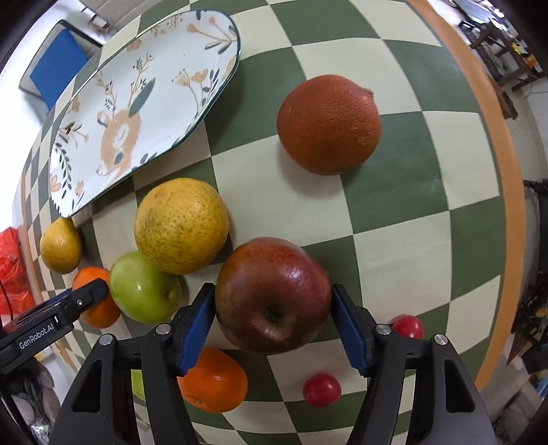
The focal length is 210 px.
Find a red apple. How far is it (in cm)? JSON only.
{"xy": [273, 296], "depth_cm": 8.8}
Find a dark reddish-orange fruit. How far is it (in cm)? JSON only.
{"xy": [329, 125], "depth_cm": 7.9}
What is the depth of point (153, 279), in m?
0.12
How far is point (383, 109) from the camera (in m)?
0.11
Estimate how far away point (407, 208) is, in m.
0.12
